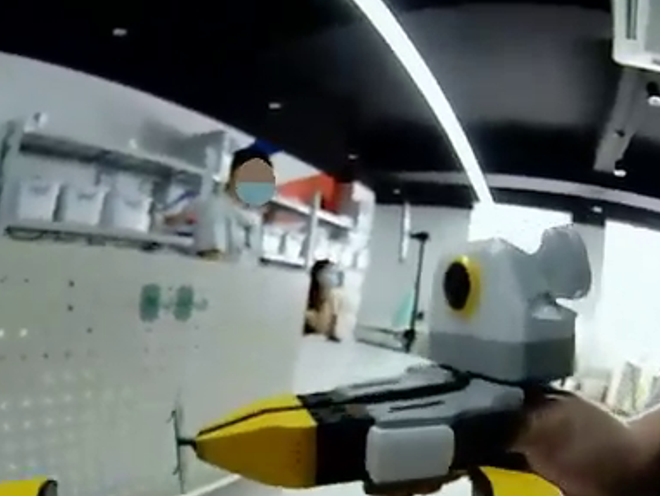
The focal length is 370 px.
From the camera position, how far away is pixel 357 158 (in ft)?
15.44

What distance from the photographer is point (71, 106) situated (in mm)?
2223

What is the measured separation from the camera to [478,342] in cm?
15.0

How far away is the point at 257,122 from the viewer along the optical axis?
3633 millimetres

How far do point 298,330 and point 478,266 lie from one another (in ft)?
1.75

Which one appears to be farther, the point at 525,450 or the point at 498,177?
the point at 498,177

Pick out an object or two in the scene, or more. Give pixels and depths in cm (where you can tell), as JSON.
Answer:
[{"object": "thin metal hook", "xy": [179, 448]}, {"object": "white perforated mounting plate", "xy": [12, 387], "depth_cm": 24.1}]

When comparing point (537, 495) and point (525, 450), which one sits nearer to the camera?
point (537, 495)

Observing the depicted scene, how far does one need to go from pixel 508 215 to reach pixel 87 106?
5714mm

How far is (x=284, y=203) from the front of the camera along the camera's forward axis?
3.84 metres

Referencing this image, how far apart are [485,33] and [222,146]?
7.496ft

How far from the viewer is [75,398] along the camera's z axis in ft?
0.99

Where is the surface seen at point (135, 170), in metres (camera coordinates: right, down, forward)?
(-1.544, -0.686, 2.678)

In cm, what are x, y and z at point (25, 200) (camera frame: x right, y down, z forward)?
(-164.3, -34.6, 151.5)

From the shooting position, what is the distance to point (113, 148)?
2.08 meters

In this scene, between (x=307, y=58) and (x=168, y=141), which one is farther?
(x=168, y=141)

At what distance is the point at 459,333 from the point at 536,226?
6021mm

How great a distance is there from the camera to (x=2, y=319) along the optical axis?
23.9 cm
